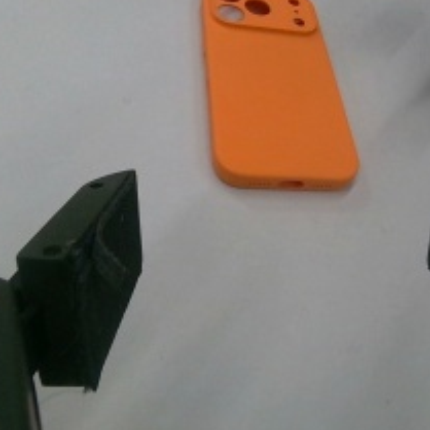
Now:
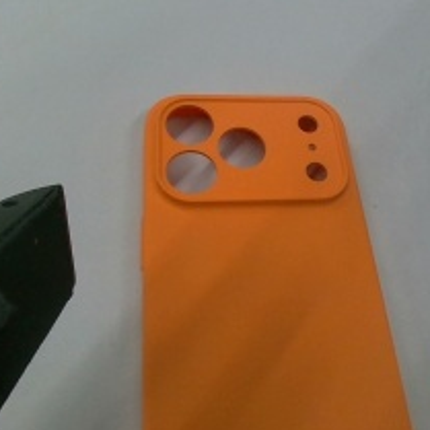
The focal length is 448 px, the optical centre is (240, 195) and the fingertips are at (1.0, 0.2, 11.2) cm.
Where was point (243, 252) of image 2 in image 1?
[261, 49]
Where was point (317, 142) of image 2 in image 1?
[299, 10]
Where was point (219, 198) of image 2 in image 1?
[247, 24]
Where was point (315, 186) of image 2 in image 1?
[299, 27]
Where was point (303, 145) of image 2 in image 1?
[291, 10]
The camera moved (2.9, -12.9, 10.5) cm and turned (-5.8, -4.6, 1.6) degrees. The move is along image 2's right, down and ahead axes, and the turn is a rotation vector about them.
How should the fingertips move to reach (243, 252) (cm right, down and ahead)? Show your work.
In image 1: (261, 49)
Lens distortion: small
With the camera's turn undone = (261, 49) rotated by (5.8, 4.6, -1.6) degrees = (294, -5)
Shift in y = -5 − 252 = -257 px
Pixels from centre = -5 − 195 = -200 px
Depth = (focal length × move down − pixels from centre × move ahead) ÷ shift = (448 × (-12.9) − (-200) × 10.5) ÷ (-257) = (-5779.2 − (-2100)) ÷ (-257) = -3679.2 ÷ (-257) = 14.3 cm
Right of the camera = (x − centre x) × depth ÷ focal length = (243 − 240) × 14.3 ÷ 448 = 0.1 cm
Down from the camera = (y − centre y) × depth ÷ focal length = (252 − 195) × 14.3 ÷ 448 = 1.8 cm
From the fingertips = (right, down, depth) − fingertips = (0.1, 1.8, 14.3) − (1.0, 0.2, 11.2) = (-0.9, 1.6, 3.1) cm
Would the fingertips close on that exact spot? no
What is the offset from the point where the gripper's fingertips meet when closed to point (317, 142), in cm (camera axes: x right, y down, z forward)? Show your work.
In image 1: (299, 10)
Lens distortion: small
With the camera's turn undone = (299, 10) rotated by (5.8, 4.6, -1.6) degrees = (334, -51)
Shift in y = -51 − 142 = -193 px
Pixels from centre = -51 − 195 = -246 px
Depth = (focal length × move down − pixels from centre × move ahead) ÷ shift = (448 × (-12.9) − (-246) × 10.5) ÷ (-193) = (-5779.2 − (-2583)) ÷ (-193) = -3196.2 ÷ (-193) = 16.6 cm
Right of the camera = (x − centre x) × depth ÷ focal length = (317 − 240) × 16.6 ÷ 448 = 2.9 cm
Down from the camera = (y − centre y) × depth ÷ focal length = (142 − 195) × 16.6 ÷ 448 = -2.0 cm
From the fingertips = (right, down, depth) − fingertips = (2.9, -2.0, 16.6) − (1.0, 0.2, 11.2) = (1.9, -2.2, 5.4) cm
Would the fingertips close on that exact spot? no
